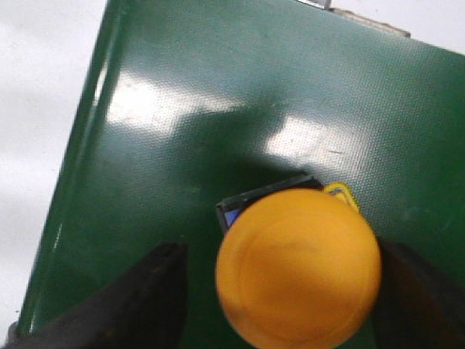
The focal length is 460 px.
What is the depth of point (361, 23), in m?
0.172
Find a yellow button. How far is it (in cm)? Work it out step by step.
Position in the image: (298, 265)
Edges: (260, 348), (335, 198)
Span in the image = sqrt((335 - 260)^2 + (348 - 198)^2) = 168 px
Actual span: about 4.0 cm
Depth = focal length * actual span / span in the image = 460 * 4.0 / 168 = 11.0 cm
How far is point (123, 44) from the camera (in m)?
0.167
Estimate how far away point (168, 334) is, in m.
0.104
